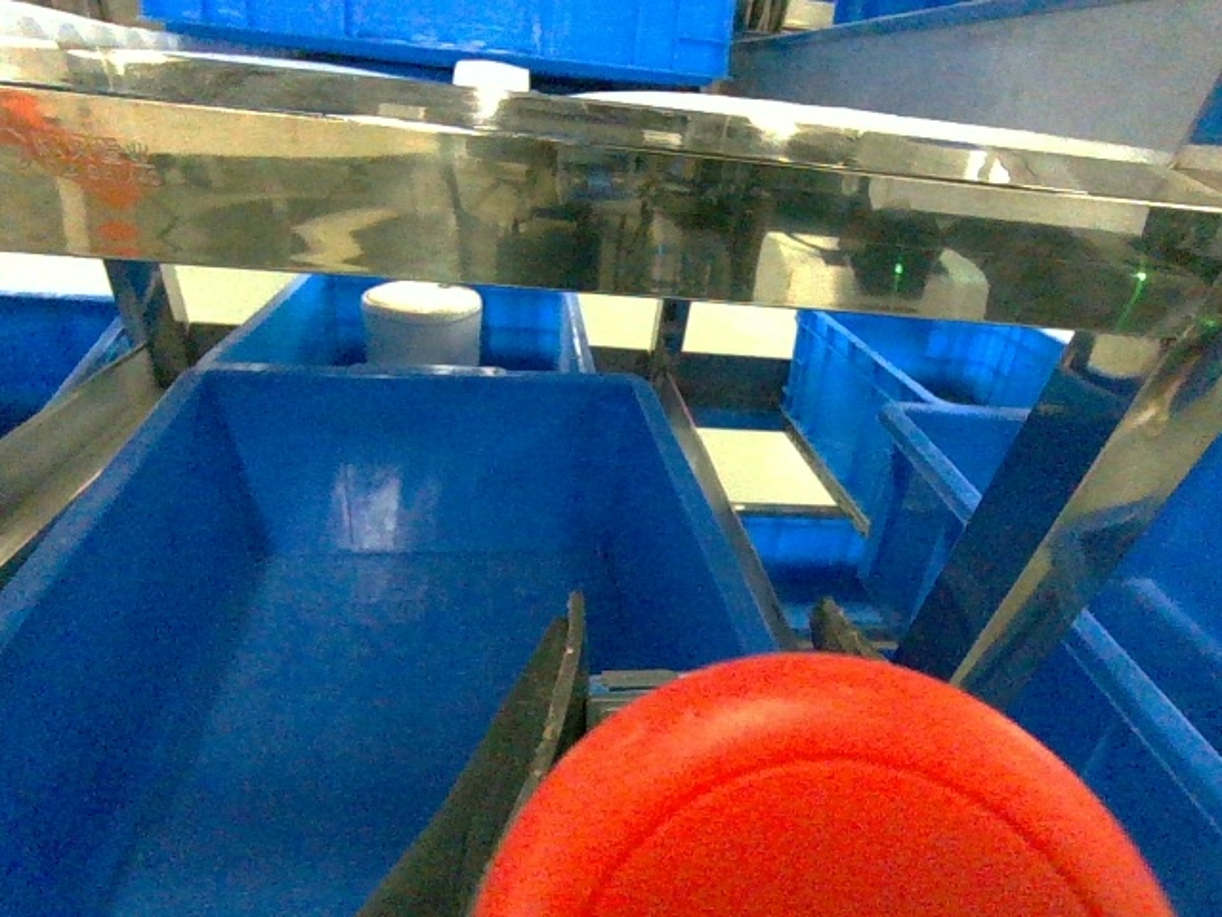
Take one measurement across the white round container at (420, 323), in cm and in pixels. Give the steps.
Actual span ≈ 13.3 cm
Edges: (365, 323), (480, 323)
Span in the image = 480 - 365 = 115 px
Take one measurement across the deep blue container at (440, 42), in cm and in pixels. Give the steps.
Actual span ≈ 34.0 cm
Edges: (245, 42), (730, 42)
Span in the image = 730 - 245 = 485 px
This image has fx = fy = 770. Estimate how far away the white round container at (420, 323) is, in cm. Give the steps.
Distance from the camera = focal length × actual span / span in the image = 770 × 13.3 / 115 = 89.1 cm
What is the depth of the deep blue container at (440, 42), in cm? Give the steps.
Distance from the camera = focal length × actual span / span in the image = 770 × 34.0 / 485 = 54.0 cm
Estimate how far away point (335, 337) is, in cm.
98.3
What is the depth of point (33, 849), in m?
0.342
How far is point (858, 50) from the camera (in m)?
0.503
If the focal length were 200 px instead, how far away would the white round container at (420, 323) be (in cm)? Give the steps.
Distance from the camera = focal length × actual span / span in the image = 200 × 13.3 / 115 = 23.1 cm
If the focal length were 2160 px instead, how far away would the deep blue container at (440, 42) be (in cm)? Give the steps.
Distance from the camera = focal length × actual span / span in the image = 2160 × 34.0 / 485 = 151.4 cm
